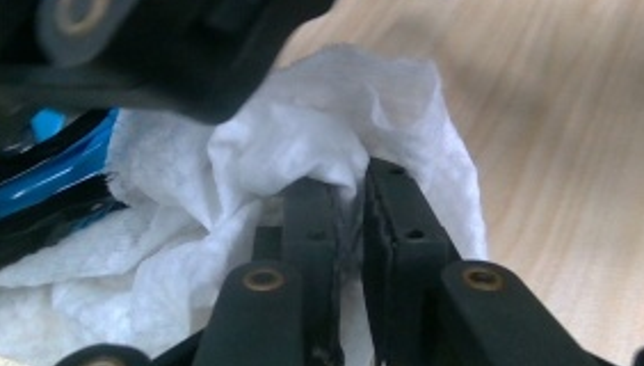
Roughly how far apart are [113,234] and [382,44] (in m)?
0.101

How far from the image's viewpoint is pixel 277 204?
84mm

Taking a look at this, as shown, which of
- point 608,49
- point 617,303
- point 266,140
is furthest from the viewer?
point 608,49

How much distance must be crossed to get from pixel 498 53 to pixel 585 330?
8.7 cm

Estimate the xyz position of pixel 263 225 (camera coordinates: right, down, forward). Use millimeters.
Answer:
(-10, 7, 83)

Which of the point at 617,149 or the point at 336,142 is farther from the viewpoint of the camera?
the point at 617,149

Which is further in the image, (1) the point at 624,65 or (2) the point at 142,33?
(1) the point at 624,65

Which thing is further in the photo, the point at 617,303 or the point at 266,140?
the point at 617,303

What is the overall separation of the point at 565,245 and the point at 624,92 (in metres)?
0.067

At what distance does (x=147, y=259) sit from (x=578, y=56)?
0.156m

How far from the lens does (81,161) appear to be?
9.0 centimetres

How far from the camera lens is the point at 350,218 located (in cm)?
8.6

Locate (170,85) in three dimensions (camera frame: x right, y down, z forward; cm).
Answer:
(-1.3, -0.9, 4.3)

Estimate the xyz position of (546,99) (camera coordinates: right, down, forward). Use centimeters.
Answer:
(7.1, -2.6, 15.9)

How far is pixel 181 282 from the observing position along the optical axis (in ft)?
0.273

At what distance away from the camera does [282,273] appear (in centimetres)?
6.1

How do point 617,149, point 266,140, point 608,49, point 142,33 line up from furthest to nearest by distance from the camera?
point 608,49 > point 617,149 > point 266,140 > point 142,33

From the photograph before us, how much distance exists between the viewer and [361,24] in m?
0.155

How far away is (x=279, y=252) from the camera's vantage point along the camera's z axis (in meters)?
0.079

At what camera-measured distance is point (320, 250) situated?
0.066 metres

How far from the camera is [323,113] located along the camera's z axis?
0.277 ft

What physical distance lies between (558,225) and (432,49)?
0.210ft

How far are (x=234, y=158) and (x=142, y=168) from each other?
0.015 metres
